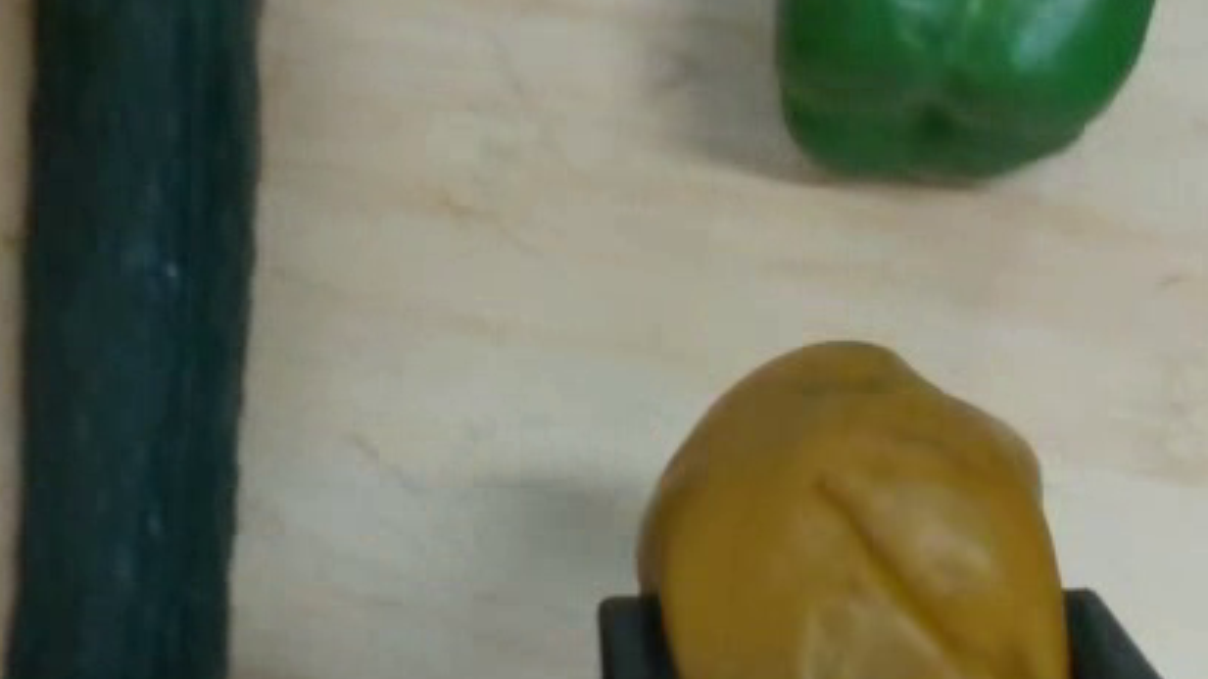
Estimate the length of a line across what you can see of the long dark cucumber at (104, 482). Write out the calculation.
Real size ~ 3.4 cm
Endpoints: (23, 478), (237, 491)
Size in the image = sqrt((237 - 23)**2 + (491 - 478)**2) = 214 px
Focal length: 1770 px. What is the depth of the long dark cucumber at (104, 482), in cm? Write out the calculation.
Depth = focal length * real size / size in the image = 1770 * 3.4 / 214 = 28.1 cm
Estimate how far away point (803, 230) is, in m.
0.326
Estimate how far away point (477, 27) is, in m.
0.338
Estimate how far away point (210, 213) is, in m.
0.297
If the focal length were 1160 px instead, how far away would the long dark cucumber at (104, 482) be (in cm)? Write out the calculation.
Depth = focal length * real size / size in the image = 1160 * 3.4 / 214 = 18.4 cm
